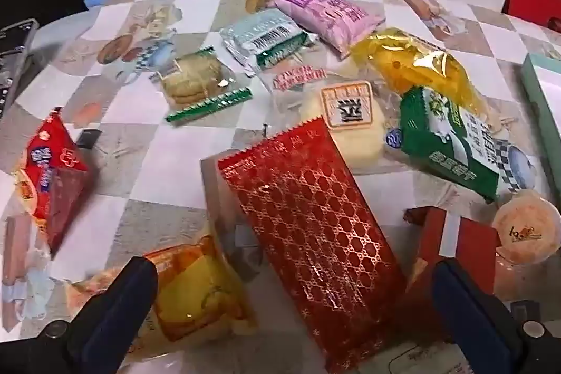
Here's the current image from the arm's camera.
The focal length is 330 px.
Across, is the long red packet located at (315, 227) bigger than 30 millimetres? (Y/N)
Y

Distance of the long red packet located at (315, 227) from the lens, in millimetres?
153 millimetres

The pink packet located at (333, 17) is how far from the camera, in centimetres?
26.4 centimetres

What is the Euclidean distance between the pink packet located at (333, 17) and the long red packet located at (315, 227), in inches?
7.8 inches

